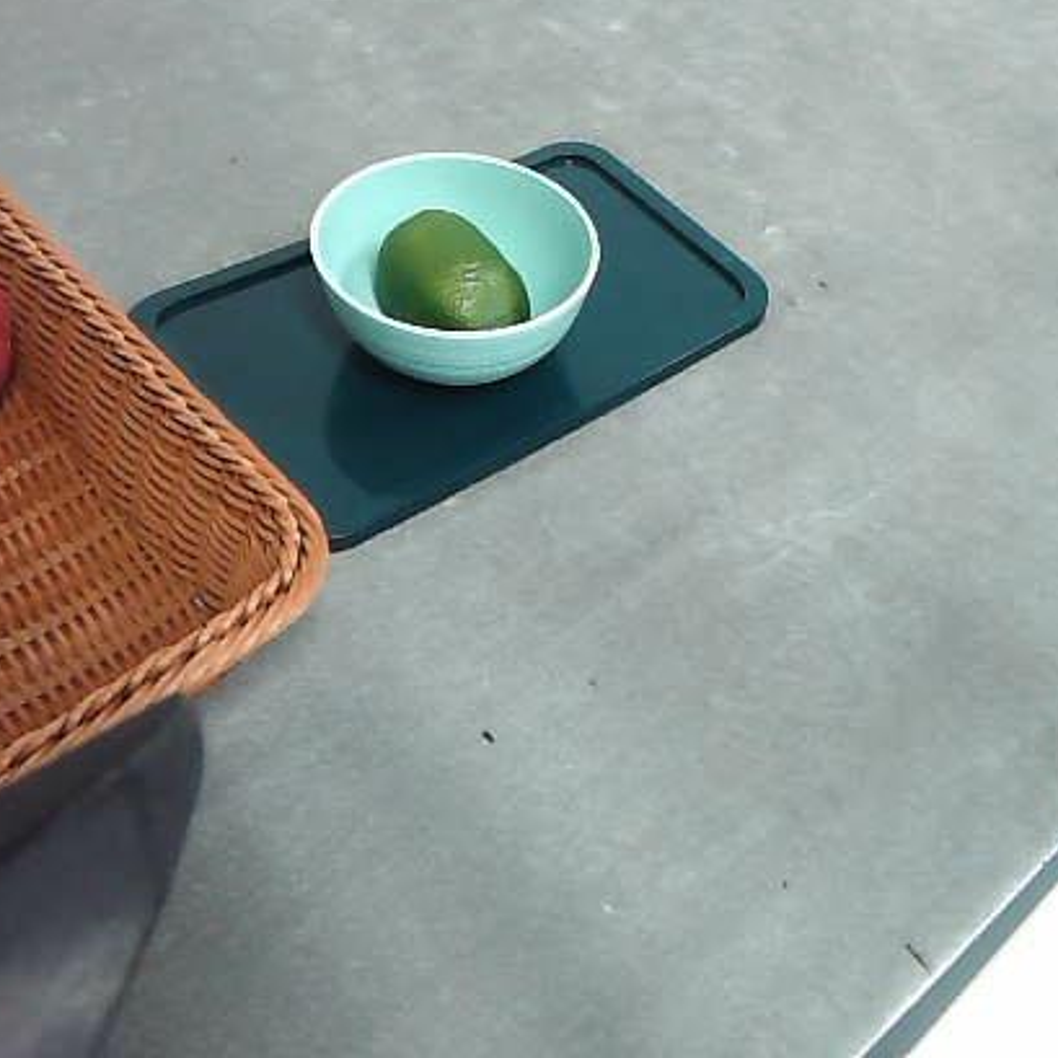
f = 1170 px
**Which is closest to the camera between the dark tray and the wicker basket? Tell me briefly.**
Closer: the wicker basket

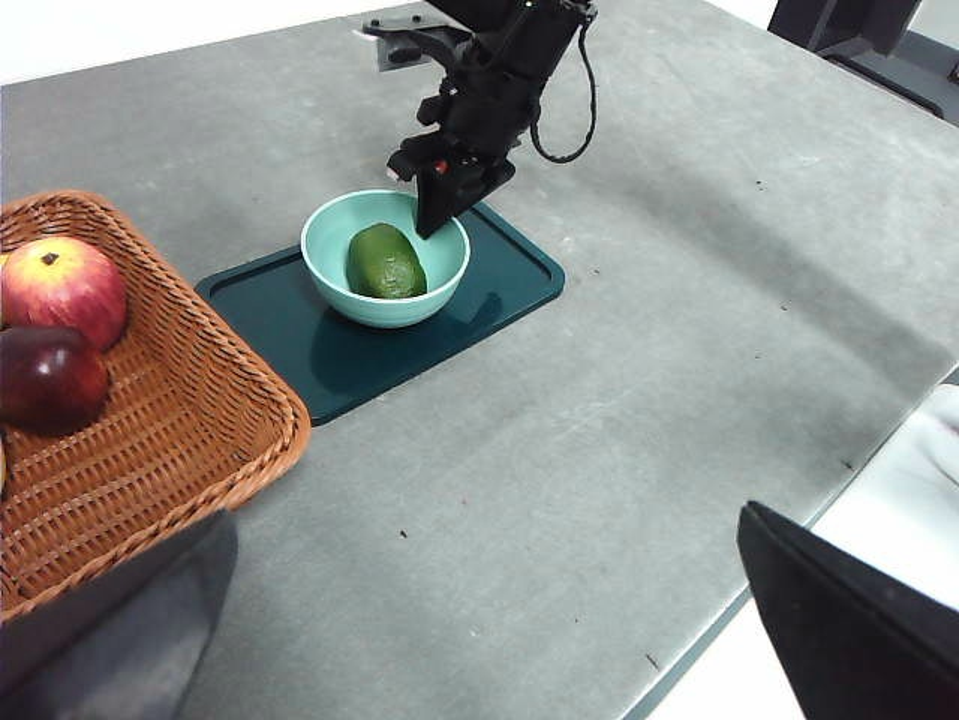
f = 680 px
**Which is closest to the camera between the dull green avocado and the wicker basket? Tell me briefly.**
Closer: the wicker basket

